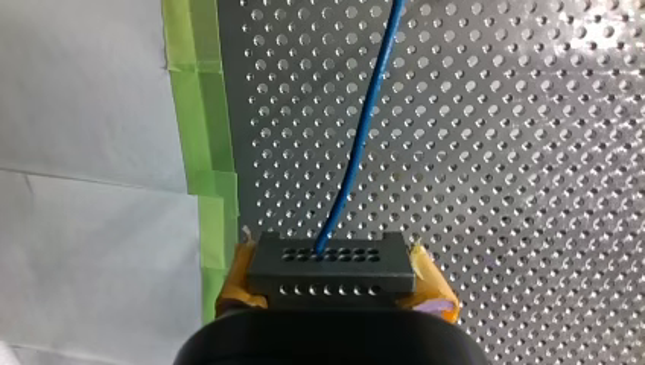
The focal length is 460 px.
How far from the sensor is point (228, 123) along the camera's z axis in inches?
16.73

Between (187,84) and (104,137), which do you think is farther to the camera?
(104,137)

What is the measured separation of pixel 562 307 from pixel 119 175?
0.455m

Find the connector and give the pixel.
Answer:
[332,263]

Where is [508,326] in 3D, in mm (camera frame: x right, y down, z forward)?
(184, 130, 459)

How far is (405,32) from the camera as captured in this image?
1.238 feet

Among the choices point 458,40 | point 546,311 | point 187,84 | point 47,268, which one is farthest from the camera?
point 47,268

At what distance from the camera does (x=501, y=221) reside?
42.3cm

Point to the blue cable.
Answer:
(365, 130)

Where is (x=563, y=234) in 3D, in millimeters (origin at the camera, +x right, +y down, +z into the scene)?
(218, 36, 420)

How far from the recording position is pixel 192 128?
1.415ft

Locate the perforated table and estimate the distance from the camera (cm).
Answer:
(533, 152), 39.7 cm

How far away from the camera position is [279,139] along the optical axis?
42.3 centimetres

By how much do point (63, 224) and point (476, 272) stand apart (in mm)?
435

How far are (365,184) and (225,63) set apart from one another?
0.167m

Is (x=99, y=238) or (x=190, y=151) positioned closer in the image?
(x=190, y=151)

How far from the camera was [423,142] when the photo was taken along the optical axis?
406 millimetres

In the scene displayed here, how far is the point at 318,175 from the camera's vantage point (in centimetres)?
43.0

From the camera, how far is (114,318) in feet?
1.767

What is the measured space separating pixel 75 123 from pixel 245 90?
0.587ft
